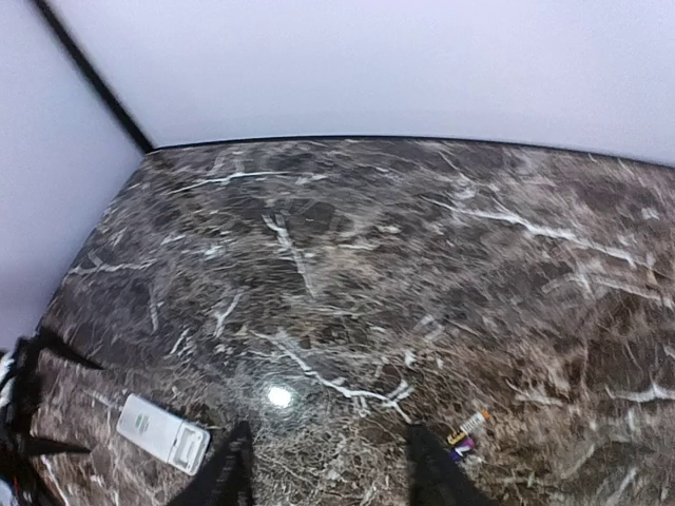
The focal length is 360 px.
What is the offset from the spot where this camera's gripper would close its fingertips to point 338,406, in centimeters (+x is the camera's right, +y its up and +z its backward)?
(1.0, -9.9, -24.3)

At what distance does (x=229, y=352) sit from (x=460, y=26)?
1.636 feet

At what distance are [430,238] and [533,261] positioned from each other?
4.87 inches

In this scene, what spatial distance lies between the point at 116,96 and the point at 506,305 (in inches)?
35.65

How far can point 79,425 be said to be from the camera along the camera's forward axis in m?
0.410

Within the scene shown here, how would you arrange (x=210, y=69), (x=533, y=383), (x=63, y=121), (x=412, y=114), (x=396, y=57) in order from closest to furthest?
1. (x=533, y=383)
2. (x=396, y=57)
3. (x=412, y=114)
4. (x=210, y=69)
5. (x=63, y=121)

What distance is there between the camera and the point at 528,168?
1.397 feet

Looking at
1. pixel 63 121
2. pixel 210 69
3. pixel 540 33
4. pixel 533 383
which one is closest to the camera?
pixel 533 383

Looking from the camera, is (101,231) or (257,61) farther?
(101,231)

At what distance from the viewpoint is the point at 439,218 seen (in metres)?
0.426

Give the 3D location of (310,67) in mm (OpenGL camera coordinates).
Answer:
(-27, 292, -516)

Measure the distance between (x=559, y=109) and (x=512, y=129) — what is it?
0.268 ft

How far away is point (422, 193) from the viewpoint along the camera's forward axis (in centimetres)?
45.7

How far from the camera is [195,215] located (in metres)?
0.583

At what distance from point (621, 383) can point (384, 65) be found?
1.621 feet

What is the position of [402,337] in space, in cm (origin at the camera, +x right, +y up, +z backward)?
(7.6, -8.6, -35.8)

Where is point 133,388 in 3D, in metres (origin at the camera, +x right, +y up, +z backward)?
(-0.264, -0.183, -0.421)

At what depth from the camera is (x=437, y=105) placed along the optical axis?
19.41 inches

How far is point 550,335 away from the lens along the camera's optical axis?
30.6 centimetres

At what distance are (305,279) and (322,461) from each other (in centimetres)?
21.2

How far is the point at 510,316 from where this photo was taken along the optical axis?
331 mm

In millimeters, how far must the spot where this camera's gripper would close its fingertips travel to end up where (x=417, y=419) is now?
251

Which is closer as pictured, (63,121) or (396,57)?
(396,57)

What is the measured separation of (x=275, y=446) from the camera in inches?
12.98

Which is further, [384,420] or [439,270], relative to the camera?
[439,270]

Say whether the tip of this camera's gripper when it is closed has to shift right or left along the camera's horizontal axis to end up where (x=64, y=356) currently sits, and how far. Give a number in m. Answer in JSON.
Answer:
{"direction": "left", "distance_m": 0.281}

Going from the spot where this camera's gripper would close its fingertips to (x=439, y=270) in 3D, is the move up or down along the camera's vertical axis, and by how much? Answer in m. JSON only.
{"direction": "up", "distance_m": 0.034}
